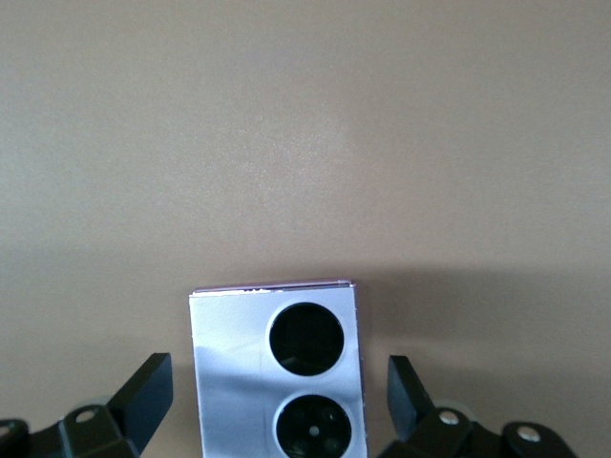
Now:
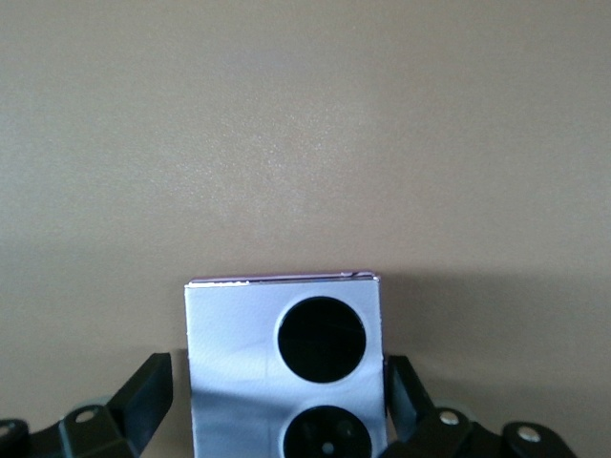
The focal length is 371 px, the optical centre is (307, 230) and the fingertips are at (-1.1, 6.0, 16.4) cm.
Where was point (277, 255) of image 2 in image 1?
[269, 265]
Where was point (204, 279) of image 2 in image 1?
[205, 288]
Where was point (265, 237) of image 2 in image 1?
[258, 250]
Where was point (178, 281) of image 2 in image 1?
[181, 287]
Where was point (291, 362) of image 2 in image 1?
[281, 359]
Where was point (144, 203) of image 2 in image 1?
[148, 215]
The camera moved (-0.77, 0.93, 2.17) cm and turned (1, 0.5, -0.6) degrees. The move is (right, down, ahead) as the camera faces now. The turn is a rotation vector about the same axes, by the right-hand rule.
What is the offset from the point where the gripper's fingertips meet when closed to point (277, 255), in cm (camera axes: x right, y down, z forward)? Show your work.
Same point in image 1: (269, 265)
Lens distortion: small
Corrected for the turn = (269, 265) rotated by (-1, -0.5, 0.6) degrees = (265, 271)
Parallax in y = 271 − 255 = 16 px
Pixels from centre = 271 − 230 = 41 px
Depth = (focal length × move down − pixels from centre × move ahead) ÷ parallax = (371 × 0.93 − 41 × 2.17) ÷ 16 = (345.03 − 88.97) ÷ 16 = 256.06 ÷ 16 = 16.0 cm
Right of the camera = (x − centre x) × depth ÷ focal length = (277 − 307) × 16.0 ÷ 371 = -1.3 cm
Down from the camera = (y − centre y) × depth ÷ focal length = (255 − 230) × 16.0 ÷ 371 = 1.1 cm
From the fingertips = (right, down, depth) − fingertips = (-1.3, 1.1, 16.0) − (-1.1, 6.0, 16.4) = (-0.2, -4.9, -0.4) cm
Between the fingers? no
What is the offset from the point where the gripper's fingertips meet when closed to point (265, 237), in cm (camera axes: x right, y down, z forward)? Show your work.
Same point in image 1: (258, 250)
Lens distortion: small
Corrected for the turn = (258, 250) rotated by (-1, -0.5, 0.6) degrees = (254, 256)
Parallax in y = 256 − 237 = 19 px
Pixels from centre = 256 − 230 = 26 px
Depth = (focal length × move down − pixels from centre × move ahead) ÷ parallax = (371 × 0.93 − 26 × 2.17) ÷ 19 = (345.03 − 56.42) ÷ 19 = 288.61 ÷ 19 = 15.2 cm
Right of the camera = (x − centre x) × depth ÷ focal length = (265 − 307) × 15.2 ÷ 371 = -1.7 cm
Down from the camera = (y − centre y) × depth ÷ focal length = (237 − 230) × 15.2 ÷ 371 = 0.3 cm
From the fingertips = (right, down, depth) − fingertips = (-1.7, 0.3, 15.2) − (-1.1, 6.0, 16.4) = (-0.6, -5.7, -1.2) cm
Between the fingers? no
